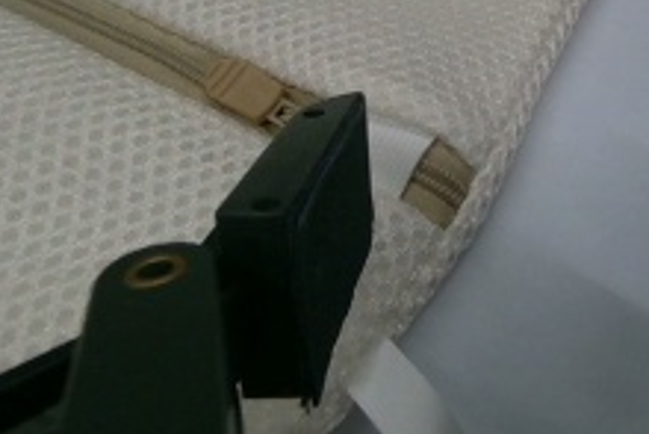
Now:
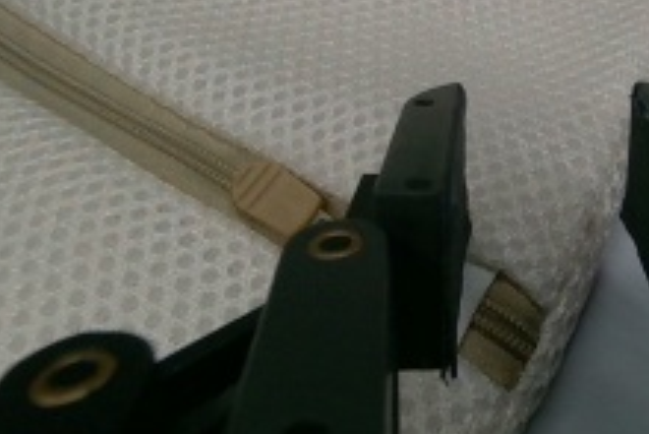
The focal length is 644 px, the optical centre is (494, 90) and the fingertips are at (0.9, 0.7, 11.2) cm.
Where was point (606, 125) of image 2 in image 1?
[528, 32]
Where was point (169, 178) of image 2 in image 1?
[147, 73]
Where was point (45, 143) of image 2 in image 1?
[35, 45]
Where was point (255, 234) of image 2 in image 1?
[225, 117]
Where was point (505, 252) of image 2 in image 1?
[440, 121]
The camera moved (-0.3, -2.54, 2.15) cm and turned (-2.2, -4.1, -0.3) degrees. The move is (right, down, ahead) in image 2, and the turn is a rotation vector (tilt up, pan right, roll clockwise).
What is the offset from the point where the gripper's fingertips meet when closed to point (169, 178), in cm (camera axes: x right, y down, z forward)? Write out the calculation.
Match in image 1: (147, 73)
Lens distortion: small
Corrected for the turn = (147, 73) rotated by (2.2, 4.1, 0.3) degrees = (204, 48)
Parallax in y = 48 − 178 = -130 px
Pixels from centre = 48 − 90 = -42 px
Depth = (focal length × move down − pixels from centre × move ahead) ÷ parallax = (644 × (-2.54) − (-42) × 2.15) ÷ (-130) = (-1635.76 − (-90.3)) ÷ (-130) = -1545.46 ÷ (-130) = 11.9 cm
Right of the camera = (x − centre x) × depth ÷ focal length = (169 − 494) × 11.9 ÷ 644 = -6.0 cm
Down from the camera = (y − centre y) × depth ÷ focal length = (178 − 90) × 11.9 ÷ 644 = 1.6 cm
Offset = (right, down, depth) − fingertips = (-6.0, 1.6, 11.9) − (0.9, 0.7, 11.2) = (-6.9, 0.9, 0.7) cm
Would closing now pinch that exact spot? no
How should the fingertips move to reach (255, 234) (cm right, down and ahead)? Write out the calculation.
Match in image 1: (225, 117)
Lens distortion: small
Corrected for the turn = (225, 117) rotated by (2.2, 4.1, 0.3) degrees = (278, 91)
Parallax in y = 91 − 234 = -143 px
Pixels from centre = 91 − 90 = 1 px
Depth = (focal length × move down − pixels from centre × move ahead) ÷ parallax = (644 × (-2.54) − 1 × 2.15) ÷ (-143) = (-1635.76 − 2.15) ÷ (-143) = -1637.91 ÷ (-143) = 11.5 cm
Right of the camera = (x − centre x) × depth ÷ focal length = (255 − 494) × 11.5 ÷ 644 = -4.3 cm
Down from the camera = (y − centre y) × depth ÷ focal length = (234 − 90) × 11.5 ÷ 644 = 2.6 cm
Offset = (right, down, depth) − fingertips = (-4.3, 2.6, 11.5) − (0.9, 0.7, 11.2) = (-5.2, 1.9, 0.3) cm
Would closing now pinch that exact spot? no
